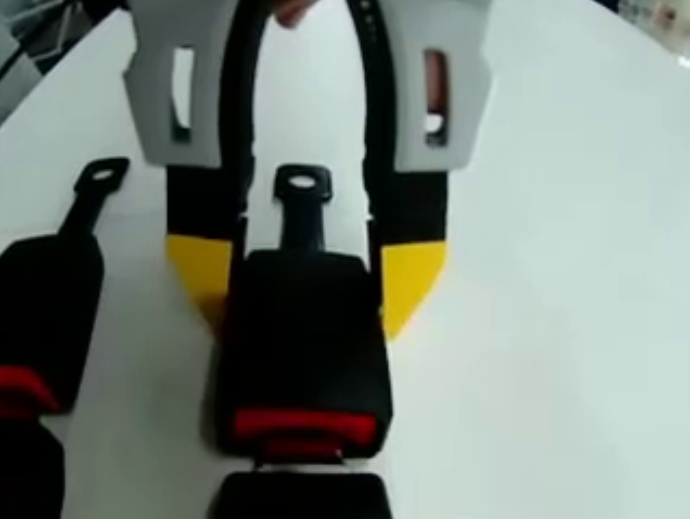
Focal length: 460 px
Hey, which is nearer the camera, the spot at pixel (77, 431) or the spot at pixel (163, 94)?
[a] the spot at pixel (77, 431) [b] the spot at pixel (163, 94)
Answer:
[b] the spot at pixel (163, 94)
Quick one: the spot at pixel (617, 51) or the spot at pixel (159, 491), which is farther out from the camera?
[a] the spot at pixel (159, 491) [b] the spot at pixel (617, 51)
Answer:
[b] the spot at pixel (617, 51)
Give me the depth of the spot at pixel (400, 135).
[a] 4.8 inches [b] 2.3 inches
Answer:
[a] 4.8 inches
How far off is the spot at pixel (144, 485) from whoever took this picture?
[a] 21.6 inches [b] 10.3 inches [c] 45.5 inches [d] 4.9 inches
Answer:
[d] 4.9 inches
